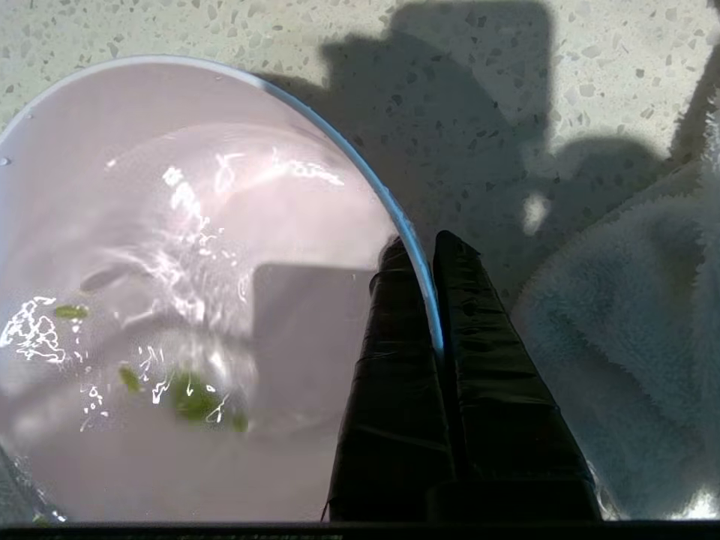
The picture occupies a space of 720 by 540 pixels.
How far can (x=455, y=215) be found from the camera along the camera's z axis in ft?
0.486

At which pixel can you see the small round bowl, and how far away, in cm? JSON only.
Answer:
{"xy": [160, 248], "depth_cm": 16.8}

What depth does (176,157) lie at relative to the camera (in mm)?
155

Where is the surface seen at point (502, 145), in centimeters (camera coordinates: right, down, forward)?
(4.3, -3.7, 14.2)

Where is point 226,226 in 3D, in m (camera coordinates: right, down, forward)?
(-0.044, -0.014, 0.164)

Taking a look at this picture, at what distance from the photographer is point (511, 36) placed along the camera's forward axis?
0.452 feet

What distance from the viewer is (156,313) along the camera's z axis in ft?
0.557

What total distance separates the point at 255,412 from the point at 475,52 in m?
0.136

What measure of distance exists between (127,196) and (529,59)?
0.431ft

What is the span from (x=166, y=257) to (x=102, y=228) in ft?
0.069

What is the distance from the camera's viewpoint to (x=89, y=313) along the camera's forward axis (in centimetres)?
16.6

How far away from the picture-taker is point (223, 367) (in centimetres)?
16.9

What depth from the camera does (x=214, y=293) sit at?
0.168 metres

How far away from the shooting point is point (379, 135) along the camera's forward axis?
0.495 feet

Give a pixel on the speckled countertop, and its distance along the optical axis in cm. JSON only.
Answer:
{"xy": [436, 67], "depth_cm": 14.4}

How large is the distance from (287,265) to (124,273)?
0.056m
